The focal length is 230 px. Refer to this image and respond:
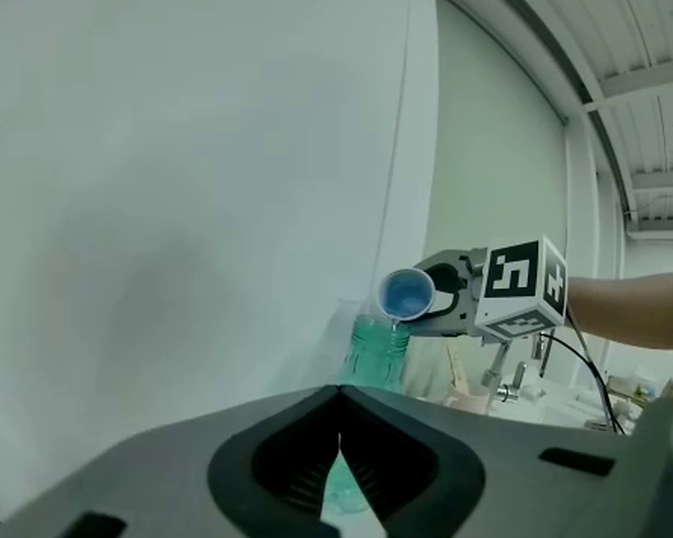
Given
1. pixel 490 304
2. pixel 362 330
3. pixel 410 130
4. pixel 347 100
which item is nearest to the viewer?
pixel 490 304

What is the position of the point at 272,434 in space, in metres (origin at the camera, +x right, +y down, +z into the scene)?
(-0.020, 0.053, 0.062)

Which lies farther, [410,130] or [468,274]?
[410,130]

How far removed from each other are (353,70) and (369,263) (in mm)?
350

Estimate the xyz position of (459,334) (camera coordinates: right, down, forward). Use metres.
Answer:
(0.143, 0.076, 0.241)

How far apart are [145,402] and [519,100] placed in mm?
1778

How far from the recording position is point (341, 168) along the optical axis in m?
0.34

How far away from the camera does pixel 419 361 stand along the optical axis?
525 mm

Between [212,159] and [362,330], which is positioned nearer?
[362,330]

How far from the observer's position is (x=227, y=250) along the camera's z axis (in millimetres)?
285

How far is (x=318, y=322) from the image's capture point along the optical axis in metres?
0.33

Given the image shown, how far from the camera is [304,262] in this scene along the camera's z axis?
323mm

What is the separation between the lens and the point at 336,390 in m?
0.10

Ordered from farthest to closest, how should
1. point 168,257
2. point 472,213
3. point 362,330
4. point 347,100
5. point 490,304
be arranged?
point 472,213 > point 347,100 > point 168,257 > point 362,330 > point 490,304

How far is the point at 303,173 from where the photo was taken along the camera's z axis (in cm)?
31.6

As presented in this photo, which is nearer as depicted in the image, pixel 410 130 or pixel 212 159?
pixel 212 159

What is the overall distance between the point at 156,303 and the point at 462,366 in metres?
0.54

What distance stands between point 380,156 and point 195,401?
481mm

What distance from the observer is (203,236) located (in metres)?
0.27

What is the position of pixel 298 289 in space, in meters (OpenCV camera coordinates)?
(-0.054, 0.029, 0.322)

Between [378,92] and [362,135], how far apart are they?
0.348 feet

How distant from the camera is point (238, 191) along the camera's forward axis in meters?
0.29

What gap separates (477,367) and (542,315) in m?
0.49
